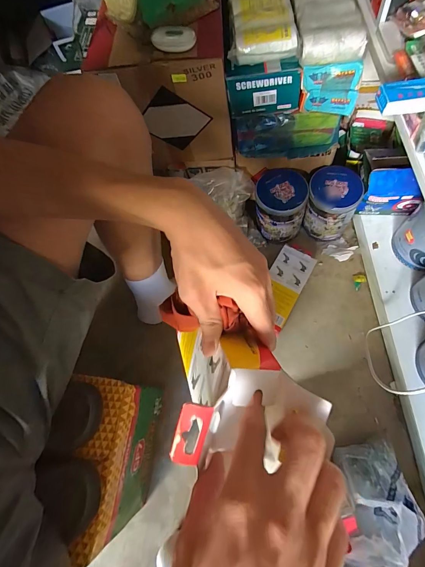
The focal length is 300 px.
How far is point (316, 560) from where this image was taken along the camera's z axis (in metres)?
0.17

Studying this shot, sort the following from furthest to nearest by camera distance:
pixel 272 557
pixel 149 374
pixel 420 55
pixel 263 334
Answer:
pixel 149 374
pixel 420 55
pixel 263 334
pixel 272 557

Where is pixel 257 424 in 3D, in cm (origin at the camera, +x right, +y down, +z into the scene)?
(3.5, 9.4, 22.0)

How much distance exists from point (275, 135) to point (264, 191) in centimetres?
11.5

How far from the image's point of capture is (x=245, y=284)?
0.24 m

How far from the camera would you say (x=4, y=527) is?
0.36m

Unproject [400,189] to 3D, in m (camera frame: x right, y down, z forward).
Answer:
(0.384, -0.194, 0.534)

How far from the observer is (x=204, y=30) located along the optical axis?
444mm

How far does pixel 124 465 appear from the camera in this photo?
0.51 metres

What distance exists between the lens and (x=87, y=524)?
0.44m

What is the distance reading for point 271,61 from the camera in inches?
15.66

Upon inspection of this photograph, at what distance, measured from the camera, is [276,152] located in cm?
56.7

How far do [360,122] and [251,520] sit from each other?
0.81 m

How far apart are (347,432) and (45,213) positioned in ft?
2.07

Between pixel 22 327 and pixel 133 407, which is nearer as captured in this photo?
pixel 22 327

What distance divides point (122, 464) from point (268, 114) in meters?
0.61

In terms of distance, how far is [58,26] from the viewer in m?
1.17

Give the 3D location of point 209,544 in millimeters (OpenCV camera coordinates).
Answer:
(2, 132, 177)

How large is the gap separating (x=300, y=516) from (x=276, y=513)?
0.01 meters

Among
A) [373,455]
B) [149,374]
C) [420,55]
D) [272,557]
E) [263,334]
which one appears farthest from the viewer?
[149,374]

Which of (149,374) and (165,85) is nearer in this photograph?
(165,85)

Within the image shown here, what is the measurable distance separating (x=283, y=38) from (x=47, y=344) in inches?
20.58

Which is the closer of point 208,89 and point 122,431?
point 208,89
